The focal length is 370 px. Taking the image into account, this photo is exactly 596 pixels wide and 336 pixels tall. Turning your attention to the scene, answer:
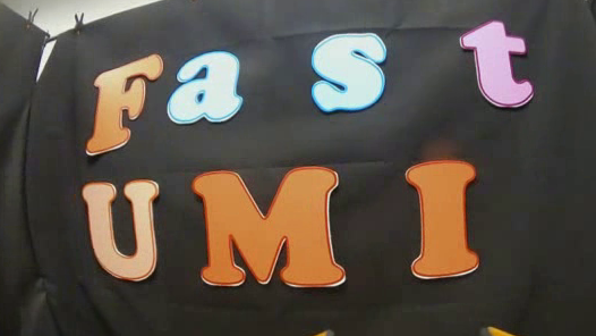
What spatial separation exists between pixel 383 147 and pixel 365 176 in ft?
0.28

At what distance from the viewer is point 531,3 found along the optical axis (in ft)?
2.68

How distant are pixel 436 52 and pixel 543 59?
1.027 ft

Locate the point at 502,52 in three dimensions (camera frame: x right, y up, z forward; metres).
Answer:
(0.509, 0.351, 0.789)

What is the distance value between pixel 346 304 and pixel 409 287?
0.498 ft

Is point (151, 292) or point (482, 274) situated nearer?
point (482, 274)

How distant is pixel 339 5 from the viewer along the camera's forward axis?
0.89 m

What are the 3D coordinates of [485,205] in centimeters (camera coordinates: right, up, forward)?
(42.3, -10.0, 74.3)

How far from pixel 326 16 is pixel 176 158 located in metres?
0.56

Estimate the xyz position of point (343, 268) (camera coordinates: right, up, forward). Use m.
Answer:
(0.094, -0.251, 0.771)

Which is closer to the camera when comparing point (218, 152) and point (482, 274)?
point (482, 274)

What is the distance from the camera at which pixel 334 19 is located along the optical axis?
0.88m

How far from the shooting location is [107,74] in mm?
975

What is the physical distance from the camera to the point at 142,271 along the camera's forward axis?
854mm

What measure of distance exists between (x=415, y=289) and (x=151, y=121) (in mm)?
817

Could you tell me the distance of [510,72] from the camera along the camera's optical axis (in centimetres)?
77.6

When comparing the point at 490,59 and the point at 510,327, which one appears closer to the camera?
the point at 510,327

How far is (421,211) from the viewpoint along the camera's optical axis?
768mm

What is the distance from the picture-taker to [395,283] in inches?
29.67

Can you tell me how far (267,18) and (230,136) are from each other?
0.38 metres

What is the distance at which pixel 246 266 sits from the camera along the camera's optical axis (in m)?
0.81
